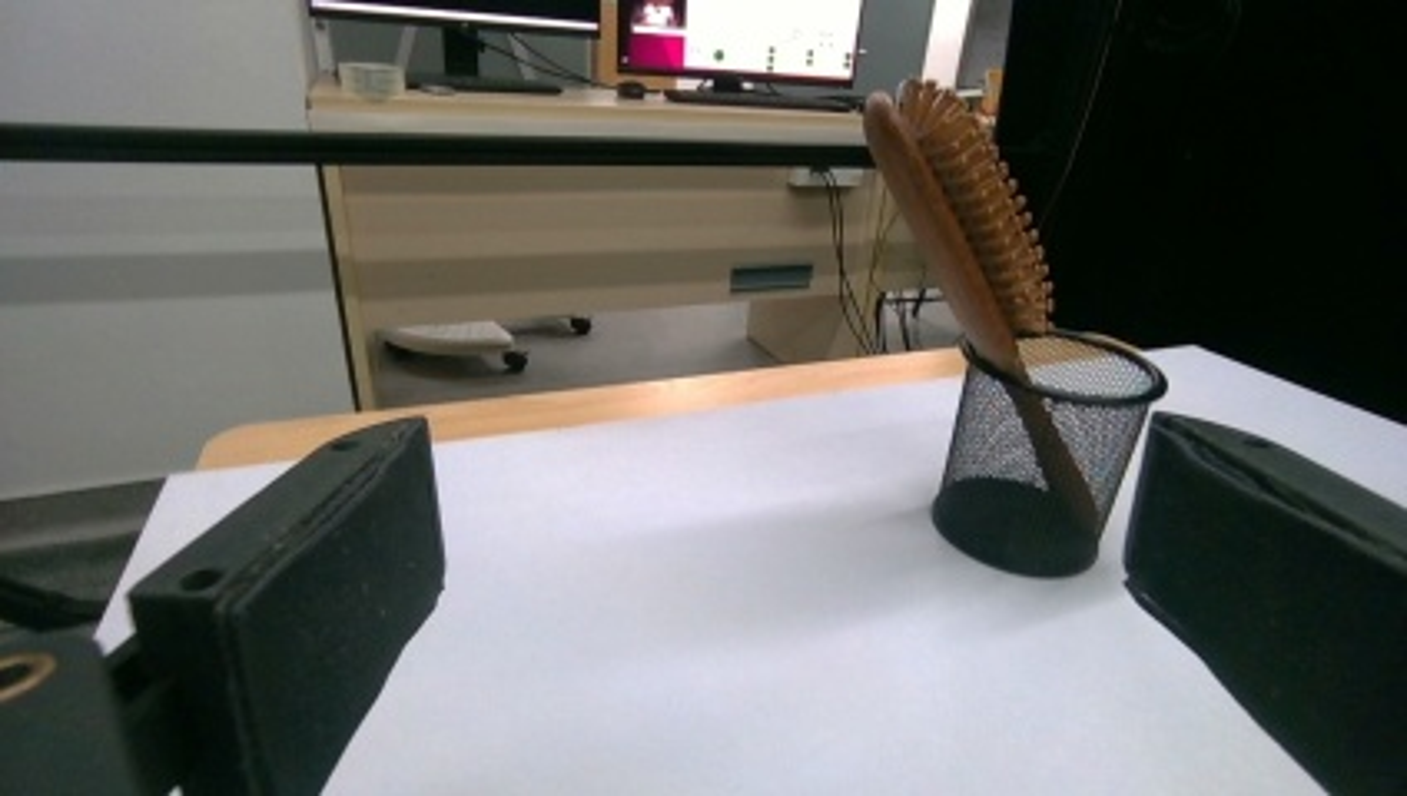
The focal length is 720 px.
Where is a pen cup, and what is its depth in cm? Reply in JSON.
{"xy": [1046, 429], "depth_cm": 31.0}
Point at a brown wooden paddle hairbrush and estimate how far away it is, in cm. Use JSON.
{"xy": [940, 164], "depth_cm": 28.0}
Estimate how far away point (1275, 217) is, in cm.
128.6
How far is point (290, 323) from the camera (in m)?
1.278
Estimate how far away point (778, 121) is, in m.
1.513
